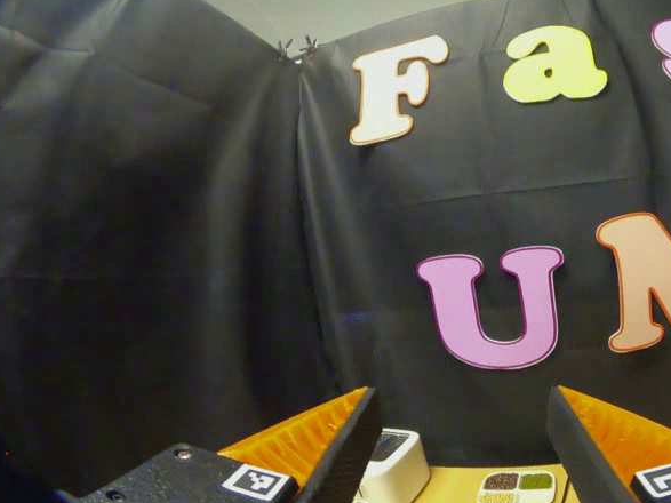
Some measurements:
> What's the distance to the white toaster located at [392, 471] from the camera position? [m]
Its depth is about 0.560 m.
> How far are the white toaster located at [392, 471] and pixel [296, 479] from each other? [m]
Looks like 0.619 m.
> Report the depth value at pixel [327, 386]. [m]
I'd estimate 0.836 m.
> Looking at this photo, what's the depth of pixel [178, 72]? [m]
Around 0.655 m.
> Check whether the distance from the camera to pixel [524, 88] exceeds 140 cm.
nope
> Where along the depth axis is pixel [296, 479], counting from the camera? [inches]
Roughly 3.3 in.
